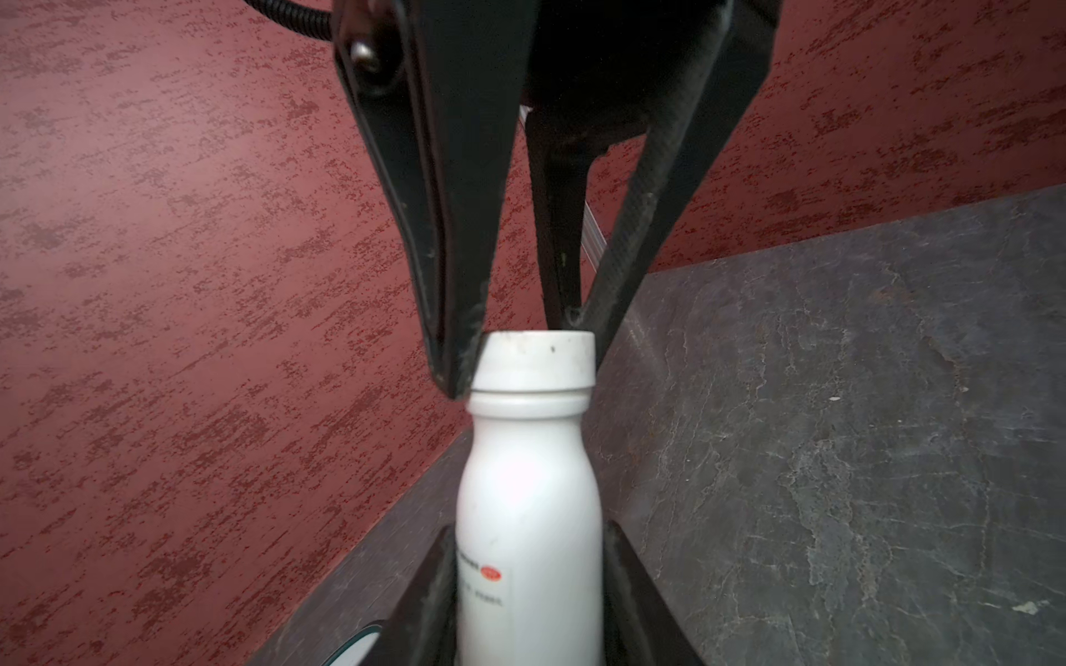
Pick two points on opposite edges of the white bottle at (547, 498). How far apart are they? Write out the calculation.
True size ~ 3.0 cm
Edge pixels: (458, 499), (599, 498)
Apparent size = sqrt((599 - 458)**2 + (499 - 498)**2) = 141 px
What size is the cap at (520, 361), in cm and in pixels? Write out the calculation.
True size ~ 2.5 cm
Edge pixels: (478, 362), (594, 360)
Apparent size = sqrt((594 - 478)**2 + (362 - 360)**2) = 116 px
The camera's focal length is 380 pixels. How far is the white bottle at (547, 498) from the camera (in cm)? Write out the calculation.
Depth = focal length * true size / apparent size = 380 * 3.0 / 141 = 8.1 cm
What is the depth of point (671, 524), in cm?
26.9
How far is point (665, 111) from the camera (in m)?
0.07
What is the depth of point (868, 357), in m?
0.29
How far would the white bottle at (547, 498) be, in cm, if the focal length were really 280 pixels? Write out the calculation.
Depth = focal length * true size / apparent size = 280 * 3.0 / 141 = 6.0 cm
